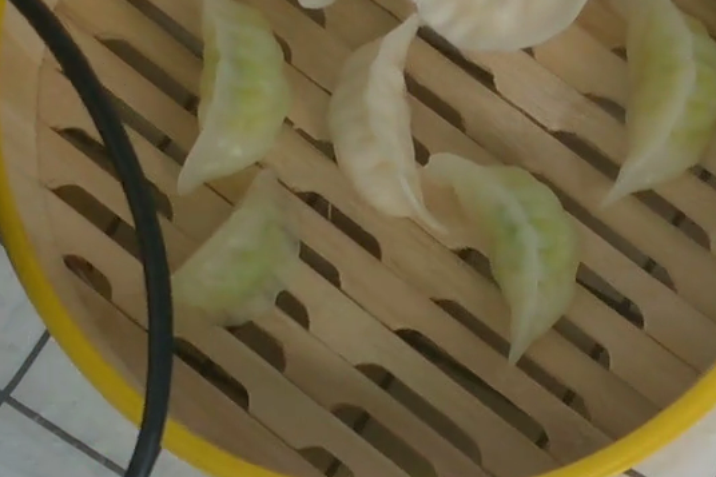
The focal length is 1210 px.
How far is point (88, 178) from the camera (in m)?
0.347
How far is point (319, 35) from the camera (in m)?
0.343
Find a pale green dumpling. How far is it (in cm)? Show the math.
Location: (514, 210)
Endpoints: (486, 253), (570, 216)
Span in pixels = √((570 − 486)² + (253 − 216)²) = 92 px
Physical span ≈ 2.3 cm
Distance = focal length × physical span / span in pixels = 1210 × 2.3 / 92 = 30.2 cm
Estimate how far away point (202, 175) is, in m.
0.337
